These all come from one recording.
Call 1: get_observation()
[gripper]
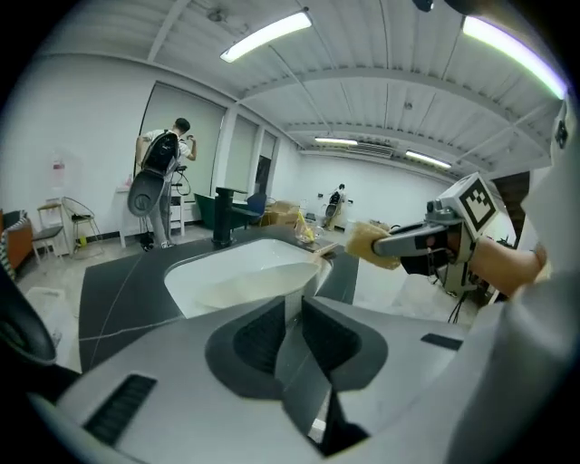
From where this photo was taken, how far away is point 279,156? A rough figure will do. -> 411 centimeters
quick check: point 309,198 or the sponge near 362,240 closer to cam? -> the sponge near 362,240
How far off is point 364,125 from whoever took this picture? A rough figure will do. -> 260 centimeters
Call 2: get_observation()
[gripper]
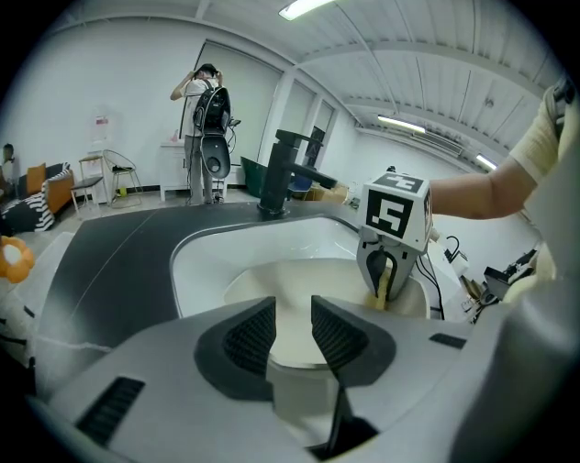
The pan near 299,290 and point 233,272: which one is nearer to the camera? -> point 233,272
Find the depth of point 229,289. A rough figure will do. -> 19 centimeters
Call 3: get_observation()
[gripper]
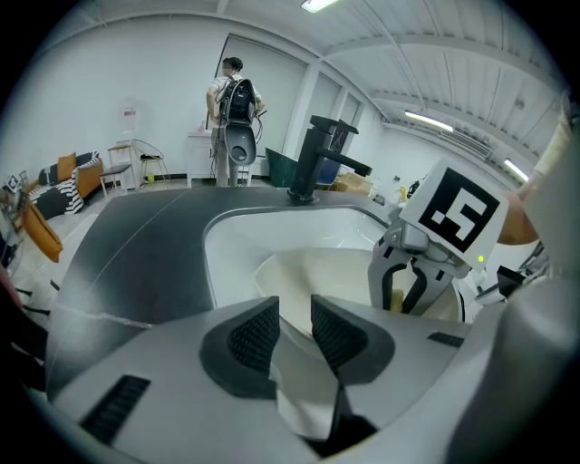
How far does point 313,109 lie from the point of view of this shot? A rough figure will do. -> 247 centimeters
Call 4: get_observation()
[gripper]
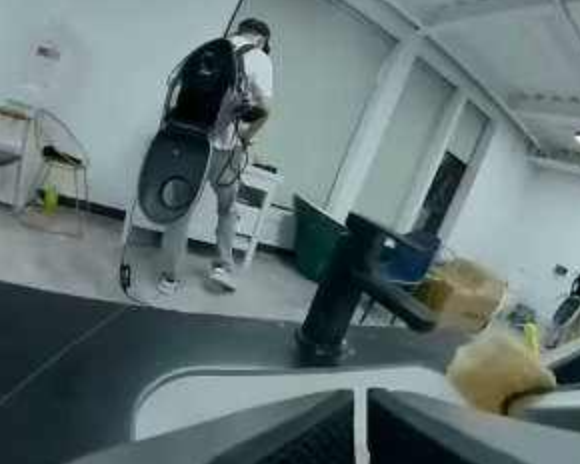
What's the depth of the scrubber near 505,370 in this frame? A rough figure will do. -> 13 centimeters
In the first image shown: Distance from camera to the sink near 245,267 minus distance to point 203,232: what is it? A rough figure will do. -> -172 centimeters
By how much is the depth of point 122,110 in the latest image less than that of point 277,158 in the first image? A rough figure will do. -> 175 centimeters
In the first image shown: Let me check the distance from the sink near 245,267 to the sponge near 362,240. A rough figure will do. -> 41 centimeters
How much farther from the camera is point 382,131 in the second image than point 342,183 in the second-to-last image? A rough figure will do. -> 72 centimeters
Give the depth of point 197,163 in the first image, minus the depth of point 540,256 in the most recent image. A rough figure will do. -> -121 centimeters
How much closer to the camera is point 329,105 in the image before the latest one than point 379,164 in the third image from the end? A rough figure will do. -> 111 centimeters
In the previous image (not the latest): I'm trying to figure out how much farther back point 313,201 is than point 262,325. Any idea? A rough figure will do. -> 24 centimeters
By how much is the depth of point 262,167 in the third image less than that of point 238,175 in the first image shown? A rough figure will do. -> 78 centimeters
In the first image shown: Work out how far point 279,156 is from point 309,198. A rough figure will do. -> 183 centimeters
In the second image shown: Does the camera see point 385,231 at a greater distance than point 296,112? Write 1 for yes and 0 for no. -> 0
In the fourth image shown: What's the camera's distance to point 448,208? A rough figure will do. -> 388 centimeters
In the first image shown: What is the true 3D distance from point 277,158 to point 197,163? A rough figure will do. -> 243 centimeters
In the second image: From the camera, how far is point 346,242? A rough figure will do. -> 40 centimeters
